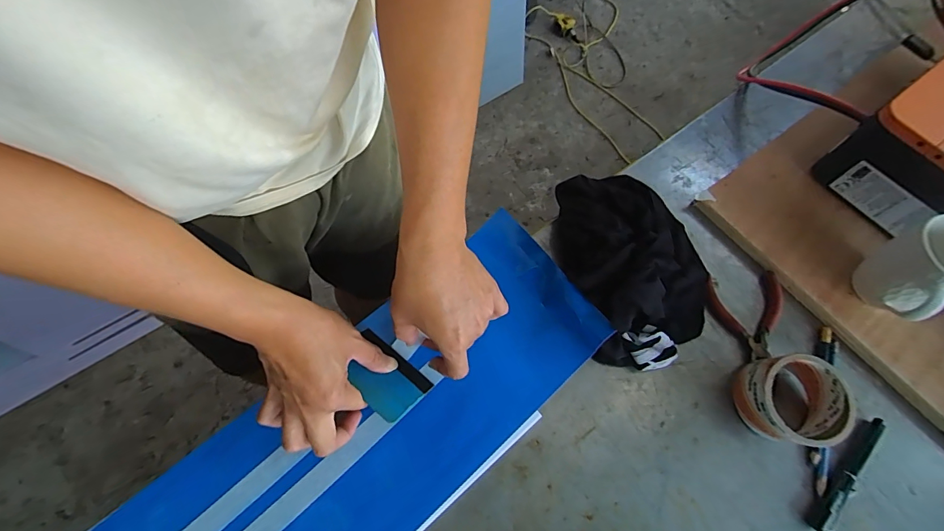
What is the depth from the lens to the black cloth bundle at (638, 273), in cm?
48.2
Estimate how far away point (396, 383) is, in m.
0.423
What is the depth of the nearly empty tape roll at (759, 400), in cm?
42.9
